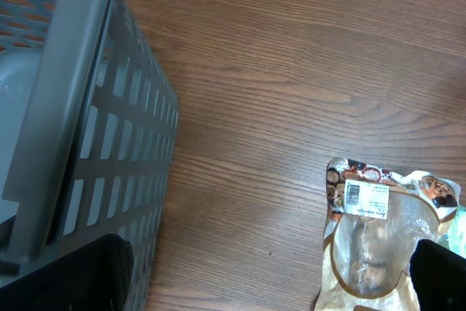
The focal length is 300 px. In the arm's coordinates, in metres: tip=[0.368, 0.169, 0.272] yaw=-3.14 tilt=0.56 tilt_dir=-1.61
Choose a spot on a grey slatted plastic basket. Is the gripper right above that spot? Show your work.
Grey slatted plastic basket: at (58, 120)
Going straight down, the gripper lands at: (261, 197)
Gap right in the image: about -0.073 m
Gap up in the image: about 0.043 m
Image right, in the arm's axes = (cos(yaw), sin(yaw)) = (cos(-3.14), sin(-3.14)) = (-1.000, -0.002)
Image up, in the arm's axes = (-sin(yaw), cos(yaw)) = (0.002, -1.000)
Move = gap right * image right + gap up * image up = -0.073 * (-1.000, -0.002) + 0.043 * (0.002, -1.000) = (0.073, -0.043) m
Target = tip + move = (0.368, 0.169) + (0.073, -0.043) = (0.441, 0.126) m
Distance to move = sqrt(0.073^2 + (-0.043)^2) = 0.085 m
Lined up (within 0.02 m)? 0.085 >= 0.02, so no
